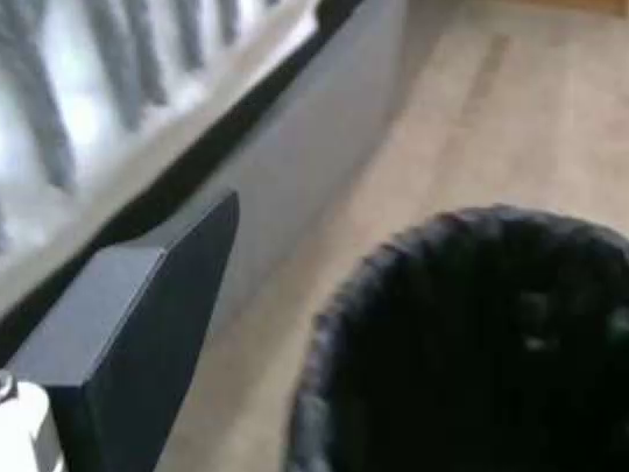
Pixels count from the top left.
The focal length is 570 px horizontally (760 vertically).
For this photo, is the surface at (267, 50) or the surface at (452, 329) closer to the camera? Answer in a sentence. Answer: The nearer to the camera, of the surface at (267, 50) and the surface at (452, 329), is the surface at (452, 329).
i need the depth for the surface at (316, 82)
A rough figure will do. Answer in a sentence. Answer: The surface at (316, 82) has a depth from the camera of 0.80 metres.
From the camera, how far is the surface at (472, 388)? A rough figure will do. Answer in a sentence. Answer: The z-distance from the camera to the surface at (472, 388) is 0.45 metres.
